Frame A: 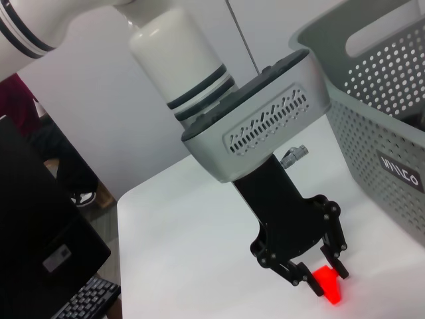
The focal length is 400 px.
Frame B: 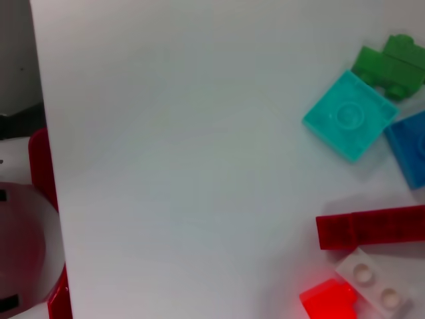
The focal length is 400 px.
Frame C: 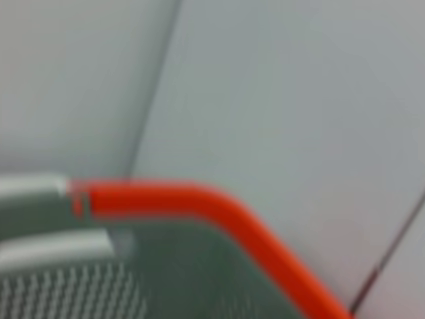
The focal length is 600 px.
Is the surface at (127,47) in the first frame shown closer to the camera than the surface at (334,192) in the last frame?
no
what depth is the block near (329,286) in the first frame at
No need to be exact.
about 14 in
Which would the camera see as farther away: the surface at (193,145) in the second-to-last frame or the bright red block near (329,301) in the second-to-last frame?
the surface at (193,145) in the second-to-last frame
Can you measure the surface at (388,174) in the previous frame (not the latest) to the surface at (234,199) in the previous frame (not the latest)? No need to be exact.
about 3 in
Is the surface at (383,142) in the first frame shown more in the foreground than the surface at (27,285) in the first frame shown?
yes
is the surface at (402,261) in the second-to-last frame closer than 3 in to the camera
no
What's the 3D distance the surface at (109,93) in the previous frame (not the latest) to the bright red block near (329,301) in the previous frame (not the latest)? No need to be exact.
about 6 in
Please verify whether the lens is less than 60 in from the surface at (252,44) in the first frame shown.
yes
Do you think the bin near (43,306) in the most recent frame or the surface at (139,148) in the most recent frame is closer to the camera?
the bin near (43,306) in the most recent frame
